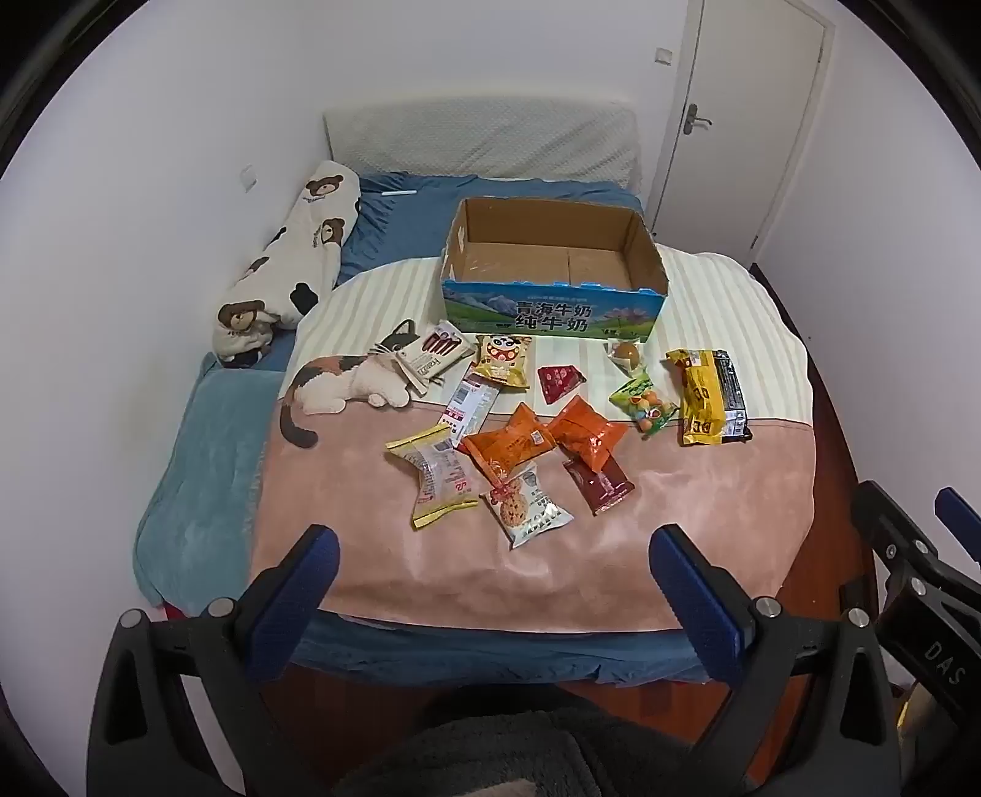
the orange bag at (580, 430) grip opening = 90 millimetres
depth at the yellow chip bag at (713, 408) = 474 millimetres
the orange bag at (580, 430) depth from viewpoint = 493 millimetres
